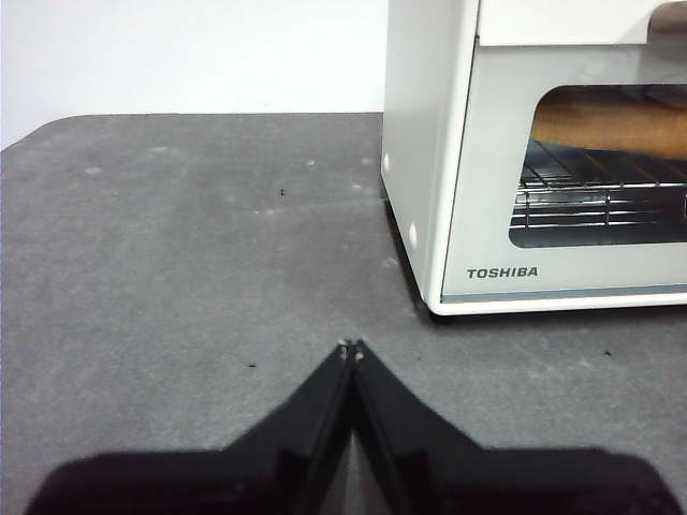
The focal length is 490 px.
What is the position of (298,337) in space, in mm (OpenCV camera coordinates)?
(-33, 50, 306)

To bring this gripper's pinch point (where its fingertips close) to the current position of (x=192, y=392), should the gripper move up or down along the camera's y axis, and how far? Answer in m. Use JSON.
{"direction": "down", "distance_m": 0.047}

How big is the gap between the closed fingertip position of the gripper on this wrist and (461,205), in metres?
0.14

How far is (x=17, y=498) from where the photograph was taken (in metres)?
0.21

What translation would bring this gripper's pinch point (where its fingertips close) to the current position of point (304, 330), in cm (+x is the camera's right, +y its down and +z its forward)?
(-3.0, 2.0, 17.8)

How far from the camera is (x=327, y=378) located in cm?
10.5

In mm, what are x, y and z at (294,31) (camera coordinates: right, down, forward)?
(-75, -297, 642)

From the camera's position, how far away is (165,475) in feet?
0.18

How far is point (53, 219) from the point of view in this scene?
1.404ft

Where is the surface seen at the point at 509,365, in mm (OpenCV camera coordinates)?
(92, 63, 287)

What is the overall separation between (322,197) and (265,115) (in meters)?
0.28

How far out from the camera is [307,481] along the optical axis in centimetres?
7.1

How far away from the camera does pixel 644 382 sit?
0.907 ft

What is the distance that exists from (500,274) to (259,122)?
1.579 ft

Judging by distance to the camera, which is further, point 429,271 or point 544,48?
point 429,271

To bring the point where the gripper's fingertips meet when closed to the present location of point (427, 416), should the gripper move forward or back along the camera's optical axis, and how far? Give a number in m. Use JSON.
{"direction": "back", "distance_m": 0.044}

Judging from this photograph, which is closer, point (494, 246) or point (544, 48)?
point (544, 48)

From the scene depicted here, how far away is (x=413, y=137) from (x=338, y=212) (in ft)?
0.51

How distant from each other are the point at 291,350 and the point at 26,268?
0.22m

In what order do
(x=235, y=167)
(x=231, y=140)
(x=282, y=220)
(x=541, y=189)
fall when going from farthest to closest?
(x=231, y=140)
(x=235, y=167)
(x=282, y=220)
(x=541, y=189)

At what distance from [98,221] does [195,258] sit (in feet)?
0.38

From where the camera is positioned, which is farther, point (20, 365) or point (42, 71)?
point (42, 71)

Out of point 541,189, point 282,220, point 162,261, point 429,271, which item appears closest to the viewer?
point 541,189

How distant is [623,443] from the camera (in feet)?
0.80

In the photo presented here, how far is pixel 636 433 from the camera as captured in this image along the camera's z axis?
0.25 meters

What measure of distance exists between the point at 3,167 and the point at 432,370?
51.4 cm

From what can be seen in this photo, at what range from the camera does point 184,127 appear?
2.113 feet
